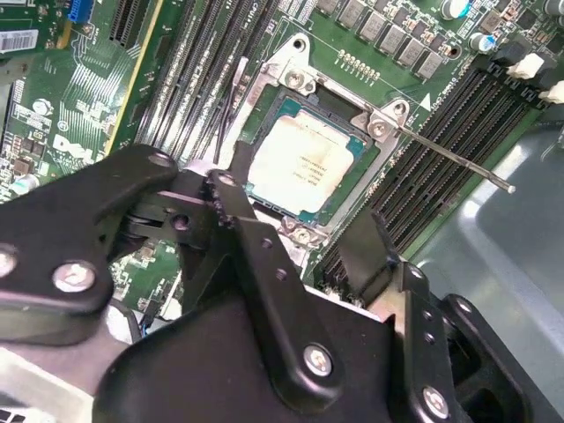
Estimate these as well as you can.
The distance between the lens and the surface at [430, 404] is 7 cm.
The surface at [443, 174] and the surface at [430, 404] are 14 cm apart.
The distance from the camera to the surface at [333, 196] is 19 cm.
